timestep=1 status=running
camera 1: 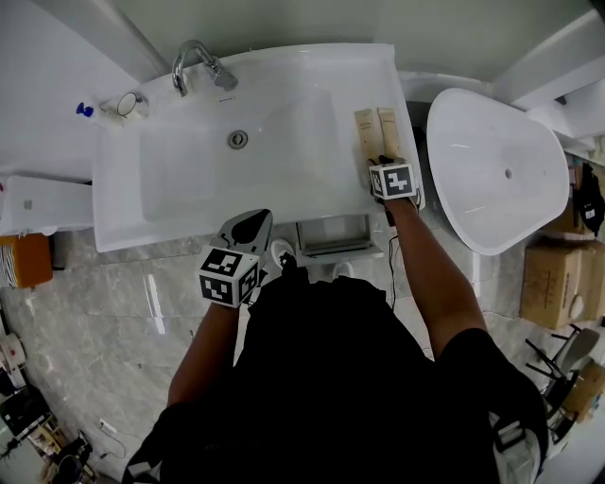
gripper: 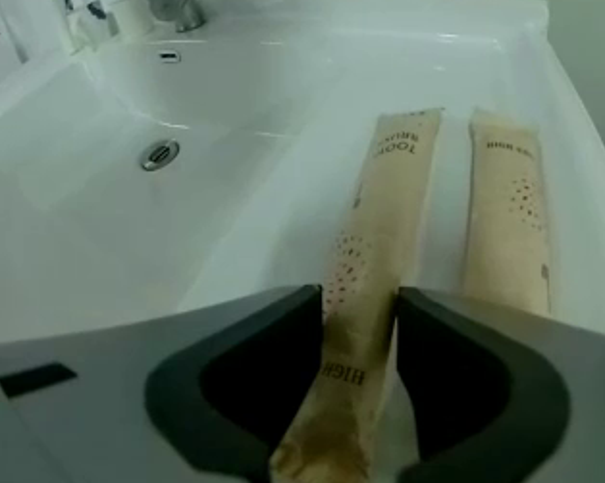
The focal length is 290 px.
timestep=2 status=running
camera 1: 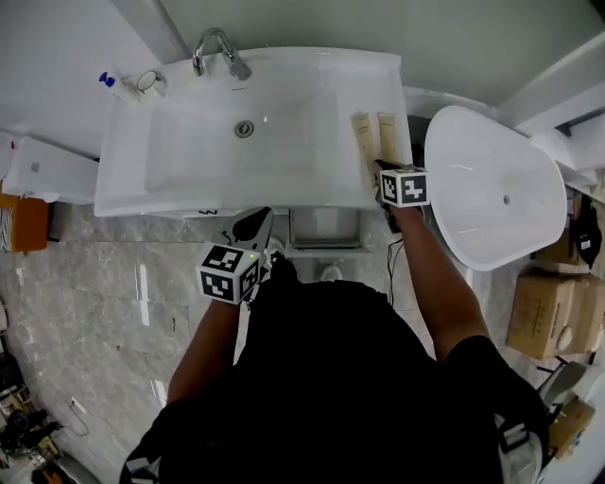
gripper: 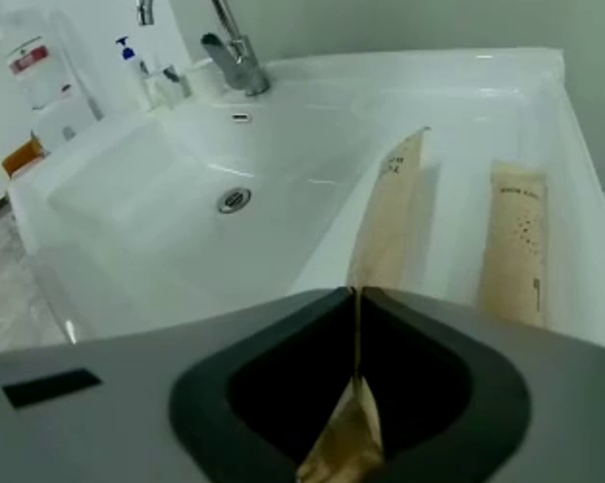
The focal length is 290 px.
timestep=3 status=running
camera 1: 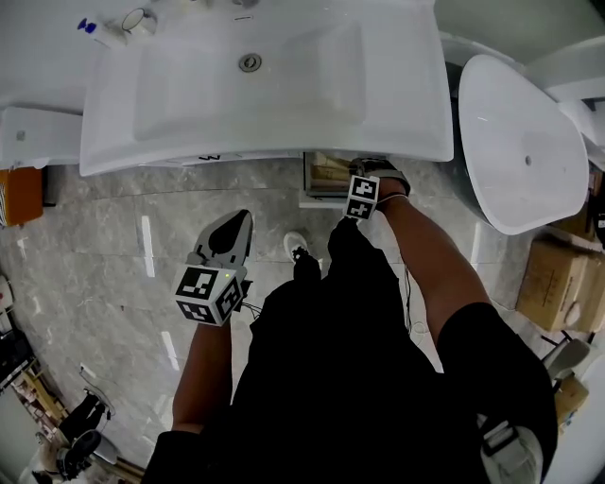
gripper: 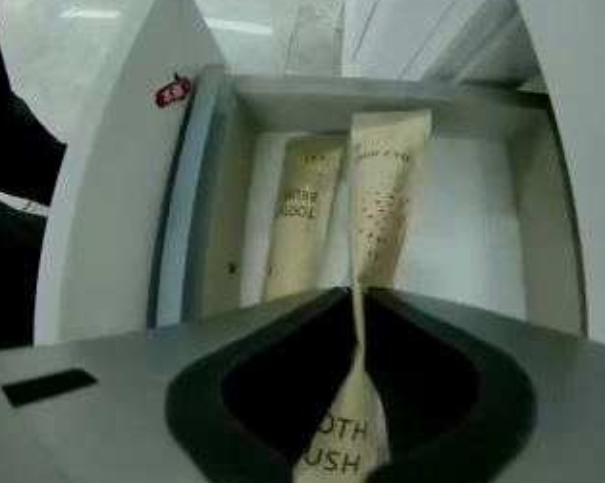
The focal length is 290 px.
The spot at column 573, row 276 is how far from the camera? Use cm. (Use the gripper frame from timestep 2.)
Maybe 13.8 cm.

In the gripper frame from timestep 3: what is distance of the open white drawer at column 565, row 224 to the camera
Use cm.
About 14.3 cm from the camera.

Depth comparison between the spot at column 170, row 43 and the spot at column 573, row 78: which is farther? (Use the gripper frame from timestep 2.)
The spot at column 170, row 43 is the more distant one.

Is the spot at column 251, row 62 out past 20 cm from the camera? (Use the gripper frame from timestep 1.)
yes

